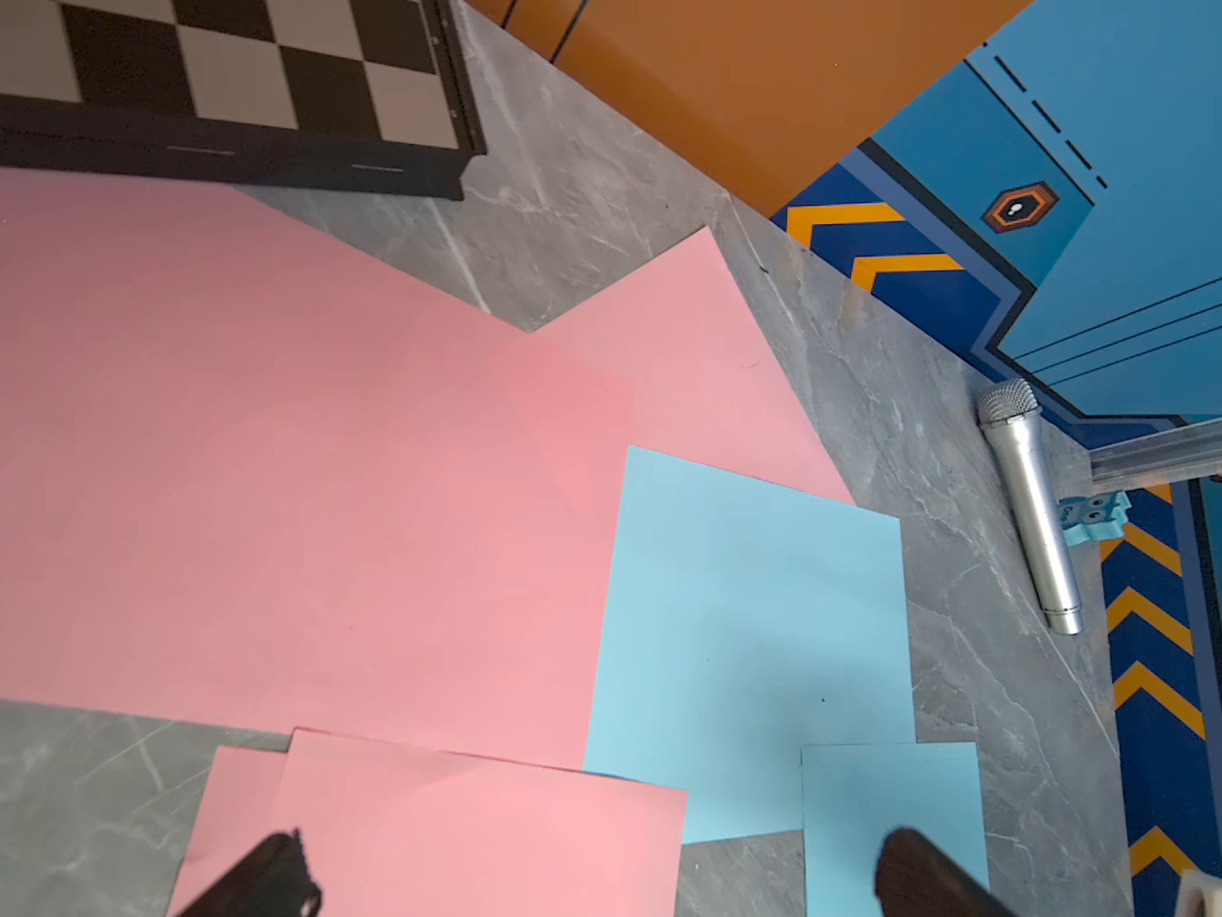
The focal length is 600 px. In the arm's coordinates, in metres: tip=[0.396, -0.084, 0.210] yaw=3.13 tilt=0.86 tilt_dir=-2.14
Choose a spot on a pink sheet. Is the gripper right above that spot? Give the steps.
Pink sheet: pixel (185, 483)
Spot straight below the gripper: (358, 747)
Gap right in the image ≈ -0.074 m
Gap up in the image ≈ 0.098 m
Image right, in the arm's axes = (cos(yaw), sin(yaw)) = (cos(3.13), sin(3.13)) = (-1.000, 0.012)
Image up, in the arm's axes = (-sin(yaw), cos(yaw)) = (-0.012, -1.000)
Move = gap right * image right + gap up * image up = -0.074 * (-1.000, 0.012) + 0.098 * (-0.012, -1.000) = (0.073, -0.099) m
Target = tip + move = (0.396, -0.084) + (0.073, -0.099) = (0.469, -0.183) m
Distance to move = sqrt(0.073^2 + (-0.099)^2) = 0.123 m
Lined up (within 0.02 m)? 0.123 >= 0.02, so no
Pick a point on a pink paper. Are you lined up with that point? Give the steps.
Pink paper: pixel (494, 873)
Spot straight below the gripper: (358, 747)
Gap right in the image ≈ 0.064 m
Gap up in the image ≈ -0.055 m
Image right, in the arm's axes = (cos(yaw), sin(yaw)) = (cos(3.13), sin(3.13)) = (-1.000, 0.012)
Image up, in the arm's axes = (-sin(yaw), cos(yaw)) = (-0.012, -1.000)
Move = gap right * image right + gap up * image up = 0.064 * (-1.000, 0.012) + (-0.055) * (-0.012, -1.000) = (-0.063, 0.056) m
Target = tip + move = (0.396, -0.084) + (-0.063, 0.056) = (0.333, -0.028) m
Distance to move = sqrt((-0.063)^2 + 0.056^2) = 0.084 m
Lined up (within 0.02 m)? 0.084 >= 0.02, so no
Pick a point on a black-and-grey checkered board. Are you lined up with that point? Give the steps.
Black-and-grey checkered board: pixel (298, 64)
Spot straight below the gripper: (358, 747)
Gap right in the image ≈ -0.055 m
Gap up in the image ≈ 0.263 m
Image right, in the arm's axes = (cos(yaw), sin(yaw)) = (cos(3.13), sin(3.13)) = (-1.000, 0.012)
Image up, in the arm's axes = (-sin(yaw), cos(yaw)) = (-0.012, -1.000)
Move = gap right * image right + gap up * image up = -0.055 * (-1.000, 0.012) + 0.263 * (-0.012, -1.000) = (0.052, -0.264) m
Target = tip + move = (0.396, -0.084) + (0.052, -0.264) = (0.448, -0.348) m
Distance to move = sqrt(0.052^2 + (-0.264)^2) = 0.269 m
Lined up (within 0.02 m)? 0.269 >= 0.02, so no
